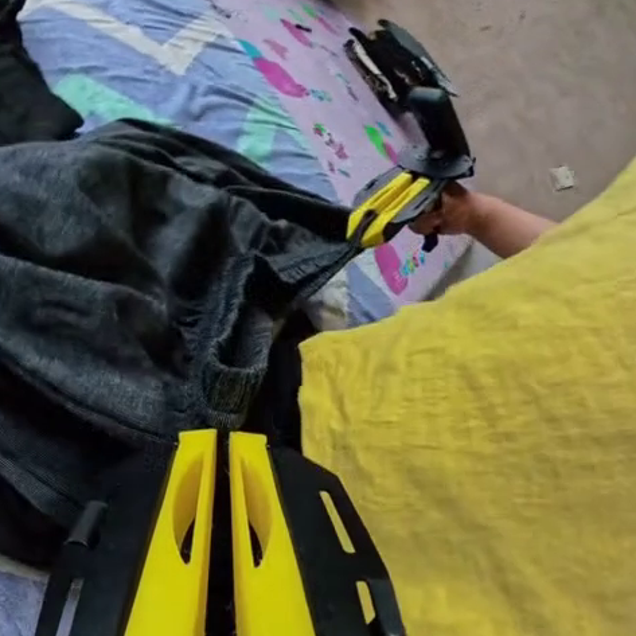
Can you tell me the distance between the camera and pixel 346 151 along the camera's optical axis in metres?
0.81

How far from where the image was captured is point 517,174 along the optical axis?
4.859 ft

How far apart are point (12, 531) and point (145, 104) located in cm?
39.9

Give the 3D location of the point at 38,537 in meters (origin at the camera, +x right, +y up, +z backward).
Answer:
(-0.142, -0.104, -0.133)

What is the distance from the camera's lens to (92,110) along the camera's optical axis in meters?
0.29

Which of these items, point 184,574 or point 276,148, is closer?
point 184,574

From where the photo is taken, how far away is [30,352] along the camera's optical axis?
134mm

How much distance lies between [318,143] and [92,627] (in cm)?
78.0

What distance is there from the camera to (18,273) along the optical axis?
0.14 metres

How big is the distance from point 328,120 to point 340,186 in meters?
0.21

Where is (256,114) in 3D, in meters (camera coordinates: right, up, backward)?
(-0.070, 0.284, -0.499)

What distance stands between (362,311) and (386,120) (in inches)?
38.44

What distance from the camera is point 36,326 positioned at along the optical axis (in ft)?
0.46

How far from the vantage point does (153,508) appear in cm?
7.5

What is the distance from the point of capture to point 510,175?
4.921 ft

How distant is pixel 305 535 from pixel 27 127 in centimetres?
31.8

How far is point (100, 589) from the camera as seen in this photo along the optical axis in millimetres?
51

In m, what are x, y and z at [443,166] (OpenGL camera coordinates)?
(0.127, 0.156, -0.374)

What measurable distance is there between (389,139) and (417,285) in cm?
55.6
